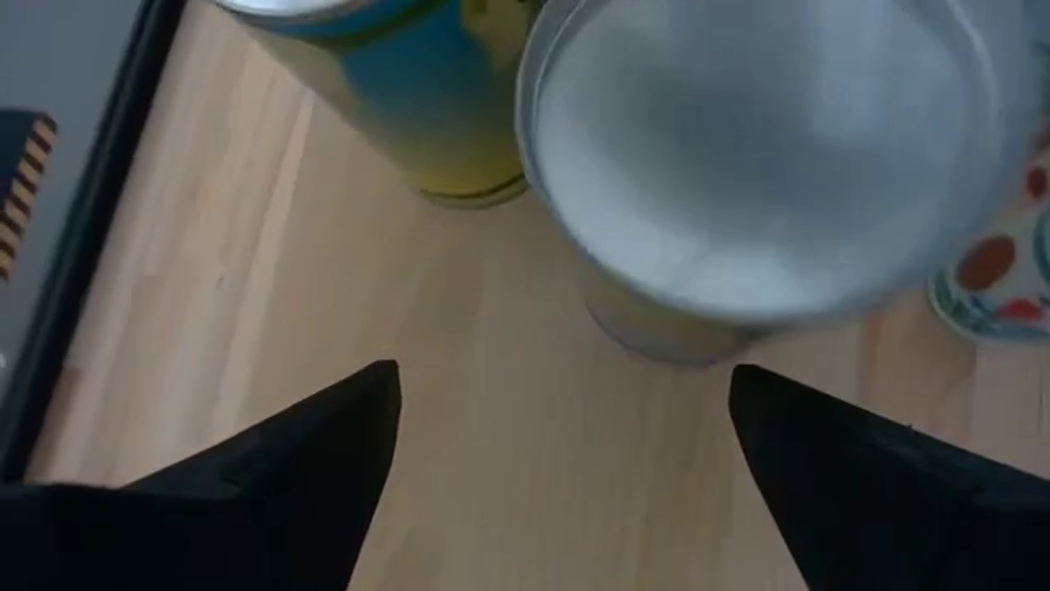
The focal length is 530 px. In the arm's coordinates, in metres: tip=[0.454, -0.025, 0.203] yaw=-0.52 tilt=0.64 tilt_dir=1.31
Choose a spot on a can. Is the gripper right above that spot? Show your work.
Can: at (406, 63)
Where the gripper would land: (597, 410)
Gap right in the image ≈ -0.030 m
Gap up in the image ≈ 0.062 m
Image right, in the arm's axes = (cos(yaw), sin(yaw)) = (cos(-0.52), sin(-0.52)) = (0.868, -0.497)
Image up, in the arm's axes = (-sin(yaw), cos(yaw)) = (0.497, 0.868)
Move = gap right × image right + gap up × image up = -0.030 × (0.868, -0.497) + 0.062 × (0.497, 0.868) = (0.005, 0.069) m
New position = tip + move = (0.454, -0.025) + (0.005, 0.069) = (0.459, 0.044) m
Distance to move = √(0.005² + 0.069²) = 0.069 m
Lined up (within 0.02 m)? 0.069 ≥ 0.02, so no
